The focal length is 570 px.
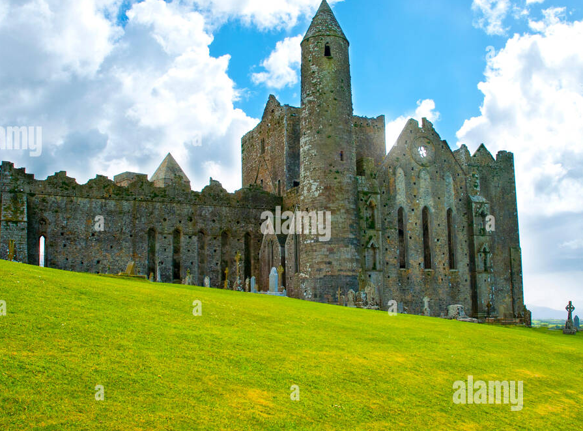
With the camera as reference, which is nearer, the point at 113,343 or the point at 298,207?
the point at 113,343

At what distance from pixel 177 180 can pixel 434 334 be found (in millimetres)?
27652

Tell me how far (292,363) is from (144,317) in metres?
4.14

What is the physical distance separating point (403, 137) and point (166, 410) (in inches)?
1490

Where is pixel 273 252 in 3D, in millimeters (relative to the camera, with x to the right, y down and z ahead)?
(-1237, 2544, 38708)

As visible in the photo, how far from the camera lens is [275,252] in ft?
126

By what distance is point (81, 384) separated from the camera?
8.86m

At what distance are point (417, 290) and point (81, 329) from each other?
106ft

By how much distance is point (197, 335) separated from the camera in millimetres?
13029

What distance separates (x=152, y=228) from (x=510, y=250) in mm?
29367

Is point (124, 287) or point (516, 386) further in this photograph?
point (124, 287)

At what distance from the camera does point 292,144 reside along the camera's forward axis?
47.7 metres

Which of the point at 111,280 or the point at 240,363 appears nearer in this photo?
the point at 240,363

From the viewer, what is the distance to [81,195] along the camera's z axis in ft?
123

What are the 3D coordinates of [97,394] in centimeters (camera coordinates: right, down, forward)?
(-298, 274, 857)

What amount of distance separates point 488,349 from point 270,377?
9225mm

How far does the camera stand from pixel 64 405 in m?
7.96

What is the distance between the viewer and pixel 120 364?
10114 mm

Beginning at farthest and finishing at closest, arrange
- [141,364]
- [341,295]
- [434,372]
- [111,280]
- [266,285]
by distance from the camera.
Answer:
[266,285], [341,295], [111,280], [434,372], [141,364]

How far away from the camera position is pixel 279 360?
12152 mm

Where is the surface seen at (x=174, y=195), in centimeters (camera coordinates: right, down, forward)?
(-820, -140, 4029)

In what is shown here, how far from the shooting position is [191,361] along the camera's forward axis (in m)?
11.0

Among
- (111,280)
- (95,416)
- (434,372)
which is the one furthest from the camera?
(111,280)
